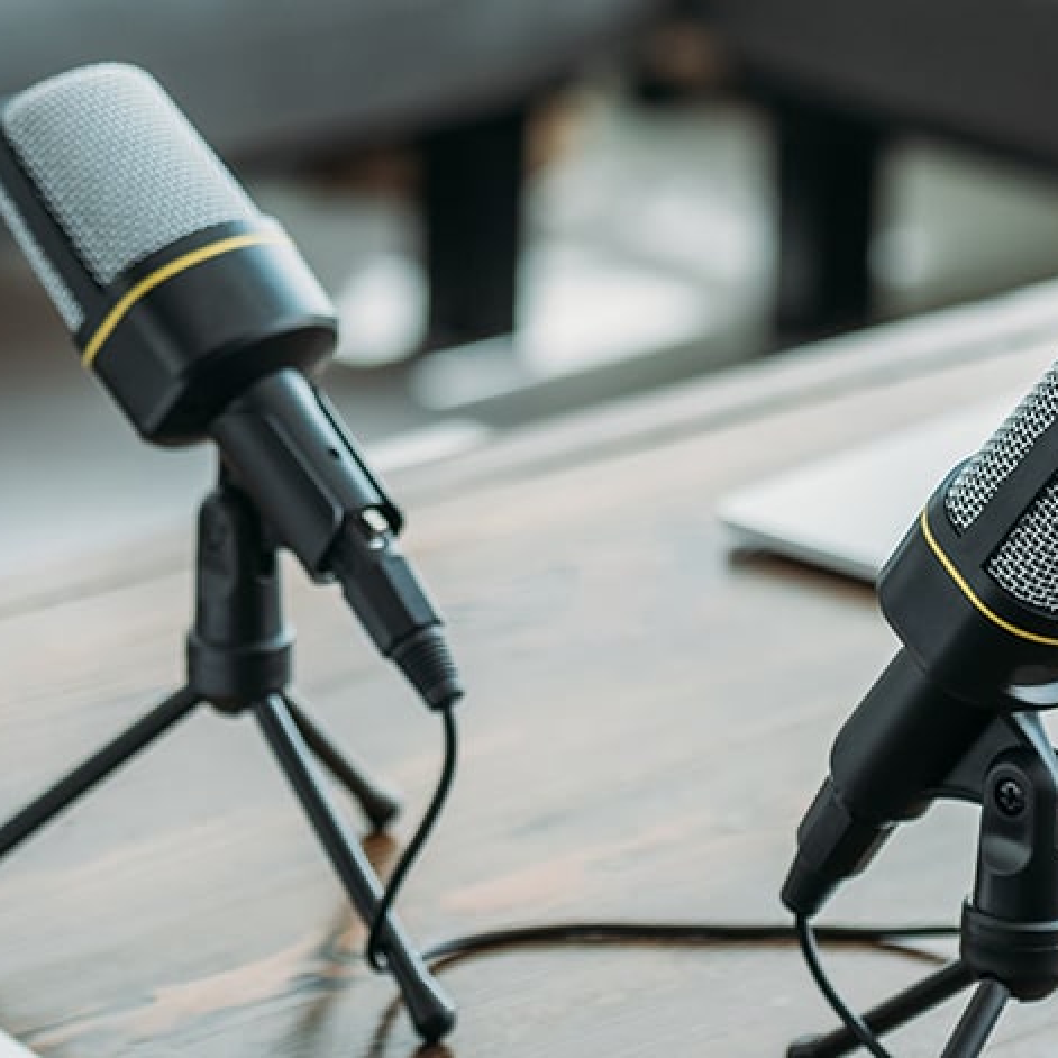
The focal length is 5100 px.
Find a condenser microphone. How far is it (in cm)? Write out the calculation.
Pixel: (201, 329)
Endpoints: (37, 84), (452, 704)
Size in the image = √((452 − 37)² + (704 − 84)²) = 746 px
Real size ≈ 17.3 cm
Depth = focal length × real size / size in the image = 5100 × 17.3 / 746 = 118.3 cm
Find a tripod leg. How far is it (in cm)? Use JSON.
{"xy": [37, 814], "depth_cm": 127.3}
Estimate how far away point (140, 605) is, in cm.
147.7
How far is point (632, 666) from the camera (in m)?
1.43
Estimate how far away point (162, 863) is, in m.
1.31
